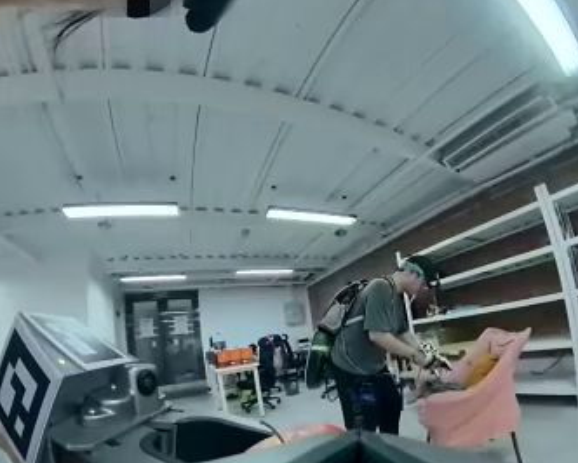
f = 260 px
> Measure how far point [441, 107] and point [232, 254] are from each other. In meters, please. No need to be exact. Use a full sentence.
The distance of point [441, 107] from point [232, 254] is about 4.08 m.
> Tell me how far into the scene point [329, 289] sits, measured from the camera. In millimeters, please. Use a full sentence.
Point [329, 289] sits 4855 mm from the camera.
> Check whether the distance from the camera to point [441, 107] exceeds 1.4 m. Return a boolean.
true
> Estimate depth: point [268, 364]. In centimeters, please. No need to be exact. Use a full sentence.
In this image, the depth of point [268, 364] is roughly 405 cm.
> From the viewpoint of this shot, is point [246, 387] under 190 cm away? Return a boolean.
false
